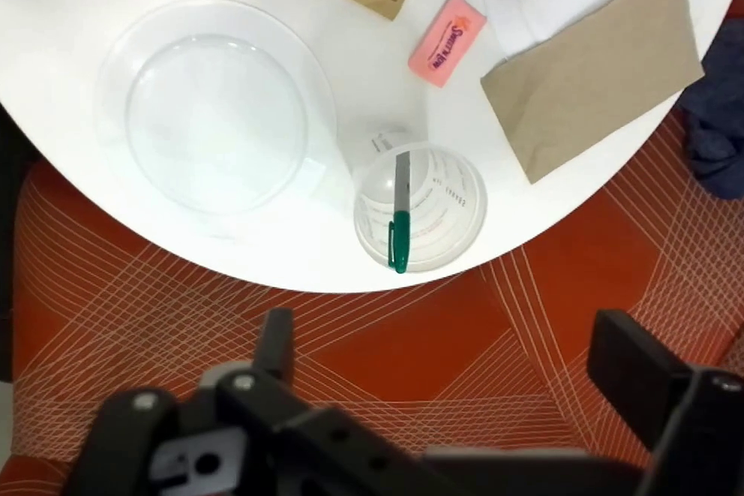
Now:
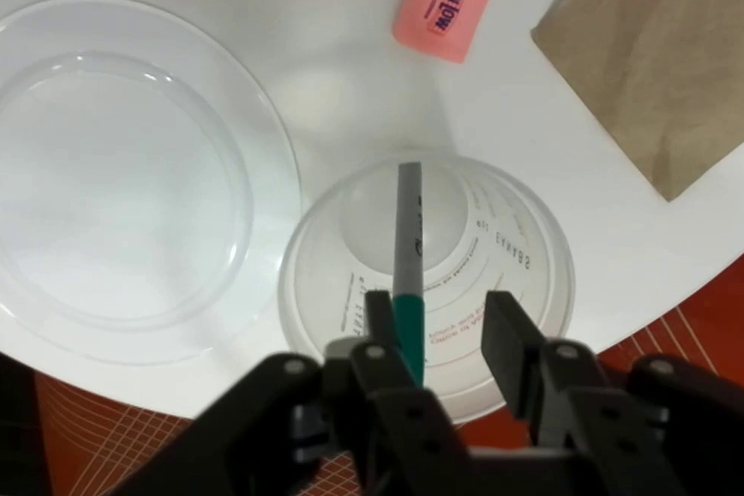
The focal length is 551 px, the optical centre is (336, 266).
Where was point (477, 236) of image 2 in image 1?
[432, 187]
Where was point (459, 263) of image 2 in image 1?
[424, 200]
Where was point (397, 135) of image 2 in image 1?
[397, 121]
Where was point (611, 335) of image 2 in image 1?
[489, 255]
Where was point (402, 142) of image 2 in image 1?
[399, 126]
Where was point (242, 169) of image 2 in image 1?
[305, 125]
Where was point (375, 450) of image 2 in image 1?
on the gripper
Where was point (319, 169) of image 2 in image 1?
[349, 133]
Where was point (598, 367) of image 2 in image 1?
on the gripper
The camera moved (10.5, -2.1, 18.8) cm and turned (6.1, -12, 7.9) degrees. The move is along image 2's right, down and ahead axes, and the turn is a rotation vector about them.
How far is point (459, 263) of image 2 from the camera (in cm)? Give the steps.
In image 1: (424, 200)
Lens distortion: small
Corrected for the turn = (424, 200) rotated by (-6.1, 12, -7.9) degrees = (540, 237)
Shift in x = 540 - 459 = 81 px
Pixels from centre = 540 - 336 = 204 px
Depth = (focal length × move right - pixels from centre × move ahead) / shift = (551 × 10.5 - 204 × 18.8) / 81 = (5785.5 - 3835.2) / 81 = 1950.3 / 81 = 24.1 cm
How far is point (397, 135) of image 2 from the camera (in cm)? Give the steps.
In image 1: (397, 121)
Lens distortion: small
Corrected for the turn = (397, 121) rotated by (-6.1, 12, -7.9) degrees = (498, 162)
Shift in x = 498 - 397 = 101 px
Pixels from centre = 498 - 336 = 162 px
Depth = (focal length × move right - pixels from centre × move ahead) / shift = (551 × 10.5 - 162 × 18.8) / 101 = (5785.5 - 3045.6) / 101 = 2739.9 / 101 = 27.1 cm
